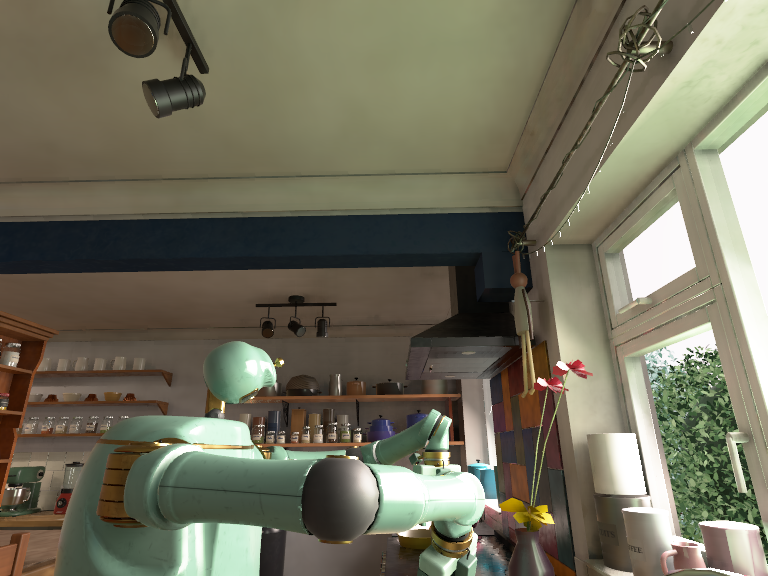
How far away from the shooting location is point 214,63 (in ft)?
4.352

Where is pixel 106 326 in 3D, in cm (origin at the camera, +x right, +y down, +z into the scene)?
(-250.4, 34.7, 409.0)

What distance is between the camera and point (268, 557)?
3250 mm

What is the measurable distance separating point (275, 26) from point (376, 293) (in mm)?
2232

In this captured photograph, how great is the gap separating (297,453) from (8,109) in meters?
1.472

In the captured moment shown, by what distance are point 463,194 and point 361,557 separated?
308.3 cm

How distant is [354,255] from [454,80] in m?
0.772

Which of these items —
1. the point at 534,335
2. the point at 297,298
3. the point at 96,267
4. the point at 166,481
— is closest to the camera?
the point at 166,481

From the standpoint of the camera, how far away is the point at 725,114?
98.6cm

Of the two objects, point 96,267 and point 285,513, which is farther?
point 96,267

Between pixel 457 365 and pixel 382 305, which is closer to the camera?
pixel 457 365

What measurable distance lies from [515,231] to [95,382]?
4.017 meters

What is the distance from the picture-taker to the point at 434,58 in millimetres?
1318

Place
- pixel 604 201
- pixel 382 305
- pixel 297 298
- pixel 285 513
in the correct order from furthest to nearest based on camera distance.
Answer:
pixel 382 305, pixel 297 298, pixel 604 201, pixel 285 513

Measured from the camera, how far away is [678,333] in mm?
1168

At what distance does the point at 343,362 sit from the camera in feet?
13.525

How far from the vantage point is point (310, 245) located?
6.179 feet

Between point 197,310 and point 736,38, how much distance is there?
360.8cm

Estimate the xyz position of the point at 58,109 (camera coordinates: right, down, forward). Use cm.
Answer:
(-107.5, -59.0, 149.7)

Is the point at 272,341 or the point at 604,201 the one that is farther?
the point at 272,341

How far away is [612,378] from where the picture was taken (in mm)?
1494

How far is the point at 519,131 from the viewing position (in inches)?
64.06

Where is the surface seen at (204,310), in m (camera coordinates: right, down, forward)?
(-1.449, 0.182, 3.658)
